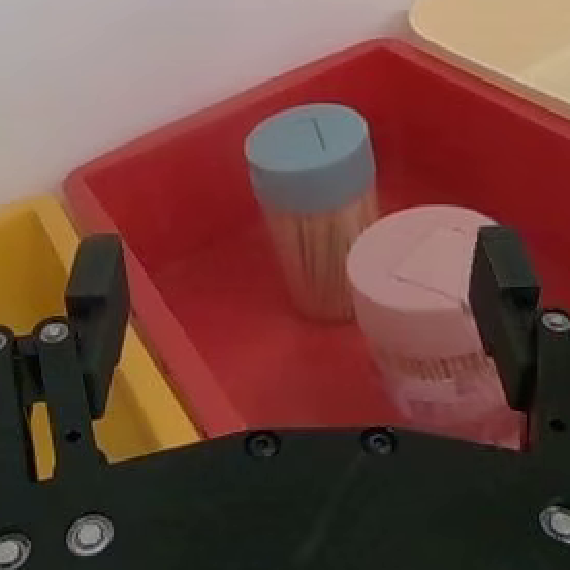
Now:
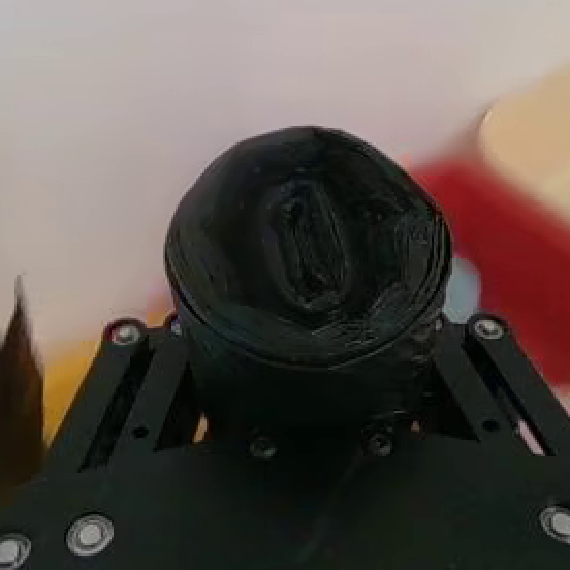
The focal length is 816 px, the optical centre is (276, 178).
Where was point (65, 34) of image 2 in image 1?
out of view
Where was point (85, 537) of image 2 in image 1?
on the gripper
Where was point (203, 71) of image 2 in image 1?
[59, 43]
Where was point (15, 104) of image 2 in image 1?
out of view
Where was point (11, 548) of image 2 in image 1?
on the gripper
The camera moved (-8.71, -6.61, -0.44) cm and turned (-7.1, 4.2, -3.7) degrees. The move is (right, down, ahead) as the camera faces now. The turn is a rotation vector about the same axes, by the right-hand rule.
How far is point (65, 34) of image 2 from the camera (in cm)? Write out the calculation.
In image 1: out of view, so can't triangulate
Depth ≈ 31.1 cm
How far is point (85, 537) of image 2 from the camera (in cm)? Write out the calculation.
In image 1: it moves with the camera, so can't triangulate
Depth ≈ 10.5 cm
